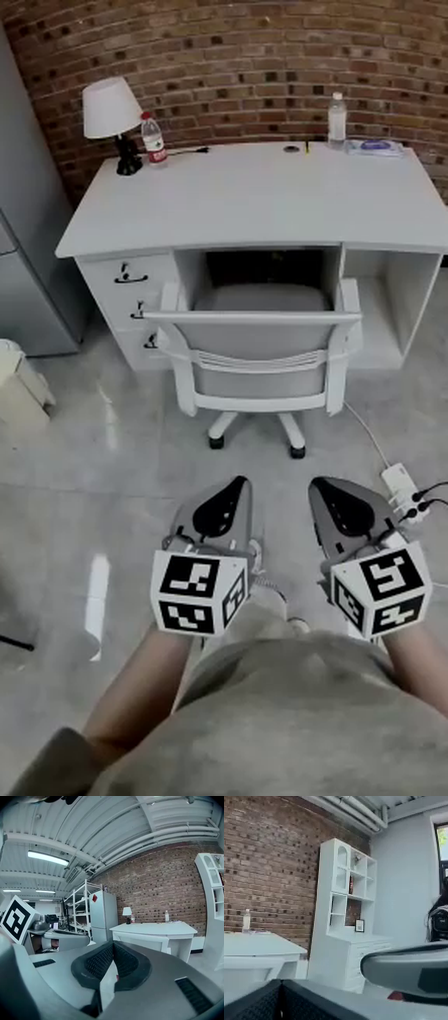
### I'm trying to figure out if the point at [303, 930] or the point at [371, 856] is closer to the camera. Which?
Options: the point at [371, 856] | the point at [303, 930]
the point at [303, 930]

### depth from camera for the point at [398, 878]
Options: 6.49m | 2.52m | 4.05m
2.52m

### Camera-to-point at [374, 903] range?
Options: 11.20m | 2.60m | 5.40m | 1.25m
2.60m

